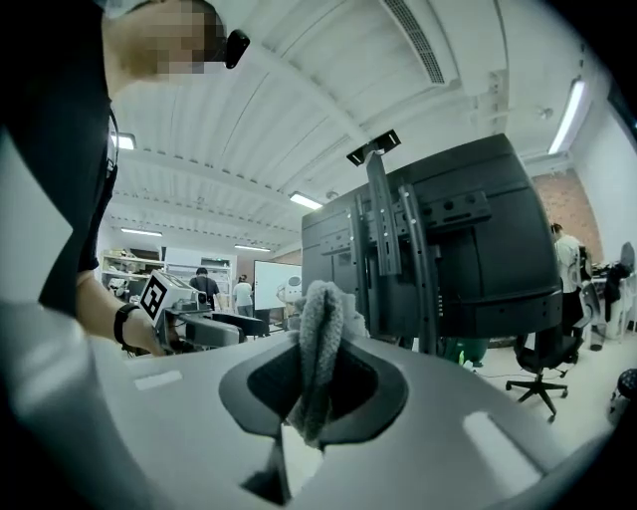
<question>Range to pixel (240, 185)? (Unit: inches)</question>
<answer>84.5</answer>
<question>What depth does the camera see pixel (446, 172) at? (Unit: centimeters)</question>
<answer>42.1</answer>
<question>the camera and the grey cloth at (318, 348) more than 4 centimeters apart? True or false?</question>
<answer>true</answer>
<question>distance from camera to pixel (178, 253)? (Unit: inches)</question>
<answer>142.3</answer>
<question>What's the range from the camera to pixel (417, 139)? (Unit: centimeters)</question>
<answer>143.4</answer>
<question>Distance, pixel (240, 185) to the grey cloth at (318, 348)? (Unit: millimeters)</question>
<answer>2698</answer>
